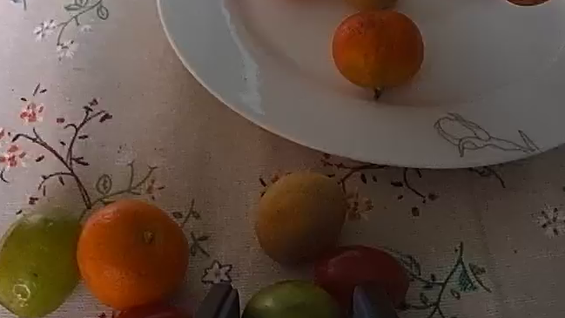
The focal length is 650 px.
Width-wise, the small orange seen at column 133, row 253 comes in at 3 cm.
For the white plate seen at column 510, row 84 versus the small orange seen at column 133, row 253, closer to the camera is the small orange.
